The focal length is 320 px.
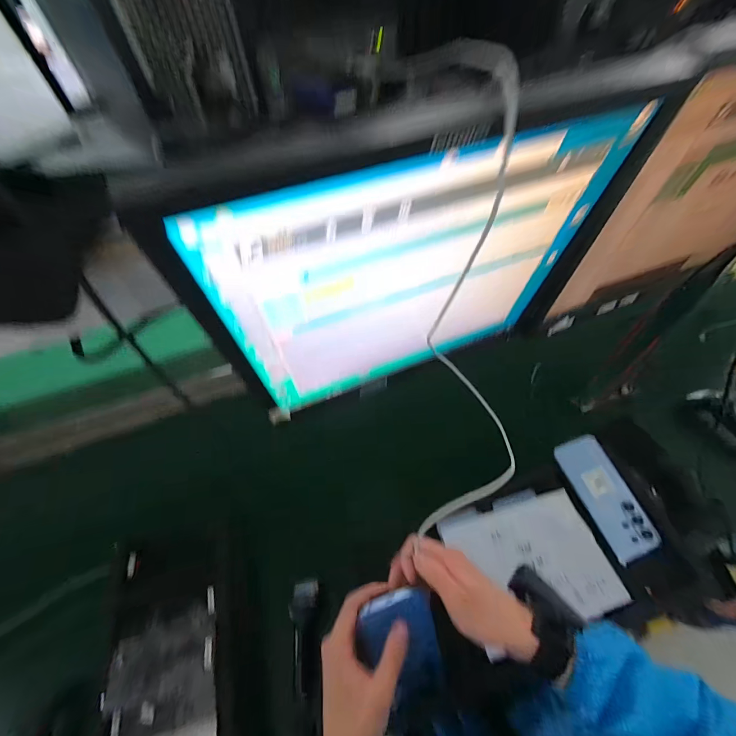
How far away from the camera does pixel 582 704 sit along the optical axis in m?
0.268

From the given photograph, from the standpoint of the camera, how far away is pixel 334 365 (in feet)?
1.219

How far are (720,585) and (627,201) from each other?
134.6cm

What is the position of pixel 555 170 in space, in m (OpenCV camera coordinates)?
(0.140, -0.147, 0.241)

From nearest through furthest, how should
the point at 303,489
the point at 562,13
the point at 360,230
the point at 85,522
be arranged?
the point at 360,230
the point at 562,13
the point at 303,489
the point at 85,522

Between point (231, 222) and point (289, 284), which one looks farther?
point (289, 284)

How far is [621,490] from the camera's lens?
504mm

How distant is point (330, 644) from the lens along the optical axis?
0.329 m

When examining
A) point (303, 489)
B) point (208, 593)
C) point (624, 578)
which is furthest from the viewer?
point (303, 489)

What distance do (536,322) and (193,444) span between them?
0.758 metres

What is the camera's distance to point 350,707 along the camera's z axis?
29.8cm

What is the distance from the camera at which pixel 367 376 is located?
1.341 ft

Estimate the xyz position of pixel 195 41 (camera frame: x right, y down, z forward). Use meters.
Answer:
(-0.128, -0.242, 0.239)

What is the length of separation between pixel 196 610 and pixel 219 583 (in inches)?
2.04

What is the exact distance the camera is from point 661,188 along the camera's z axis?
1.059 ft

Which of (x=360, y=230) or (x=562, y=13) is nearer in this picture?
(x=360, y=230)

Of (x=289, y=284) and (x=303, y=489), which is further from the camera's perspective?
(x=303, y=489)

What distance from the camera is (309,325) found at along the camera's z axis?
284mm

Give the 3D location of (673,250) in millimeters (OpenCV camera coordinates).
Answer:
(416, -159, 439)

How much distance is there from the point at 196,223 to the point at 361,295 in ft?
0.455

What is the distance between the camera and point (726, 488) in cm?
79.6

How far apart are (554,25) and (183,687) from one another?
100.5cm

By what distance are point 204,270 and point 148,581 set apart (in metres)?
0.712
